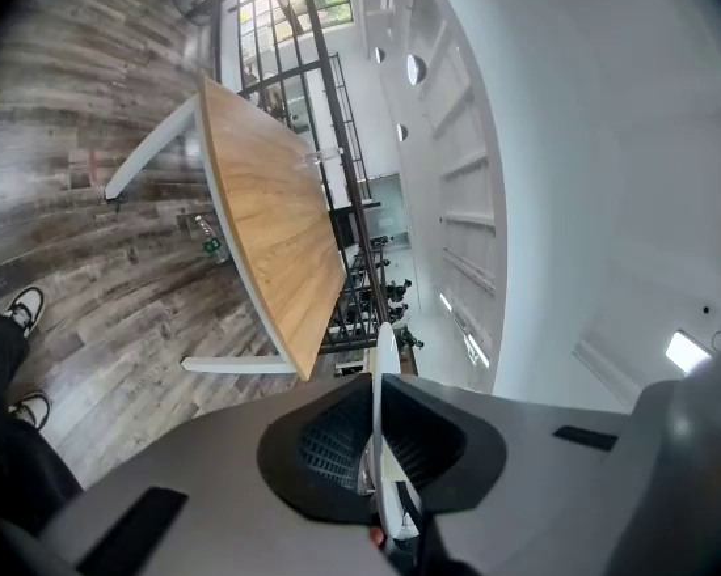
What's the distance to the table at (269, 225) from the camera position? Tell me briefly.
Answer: Measured from the camera, the table at (269, 225) is 1.9 feet away.
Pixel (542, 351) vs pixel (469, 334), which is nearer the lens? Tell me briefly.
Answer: Depth-wise, of pixel (542, 351) and pixel (469, 334), the nearer is pixel (542, 351).
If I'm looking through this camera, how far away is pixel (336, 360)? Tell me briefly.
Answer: From the lens, pixel (336, 360) is about 10.1 feet away.
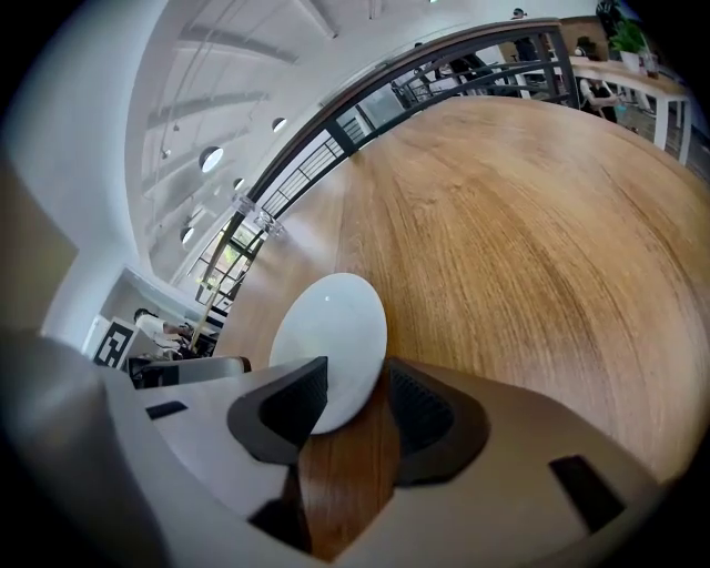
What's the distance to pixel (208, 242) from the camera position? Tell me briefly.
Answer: Measured from the camera, pixel (208, 242) is 13.2 feet away.
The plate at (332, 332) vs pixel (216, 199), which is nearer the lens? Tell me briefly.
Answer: Depth-wise, of the plate at (332, 332) and pixel (216, 199), the nearer is the plate at (332, 332).
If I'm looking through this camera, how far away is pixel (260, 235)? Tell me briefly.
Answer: From the lens, pixel (260, 235) is about 3.9 feet away.
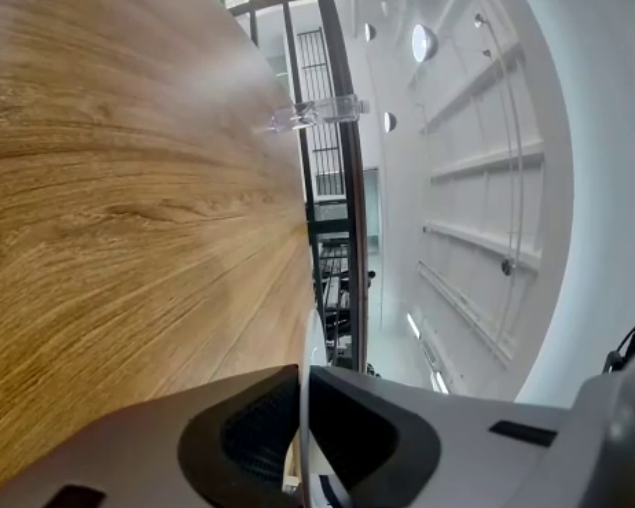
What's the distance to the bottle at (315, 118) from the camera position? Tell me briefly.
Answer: Measured from the camera, the bottle at (315, 118) is 1.4 feet away.
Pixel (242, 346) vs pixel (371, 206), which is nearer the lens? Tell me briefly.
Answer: Depth-wise, of pixel (242, 346) and pixel (371, 206), the nearer is pixel (242, 346).
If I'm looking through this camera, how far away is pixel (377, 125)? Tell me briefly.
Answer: From the lens, pixel (377, 125) is about 16.6 feet away.
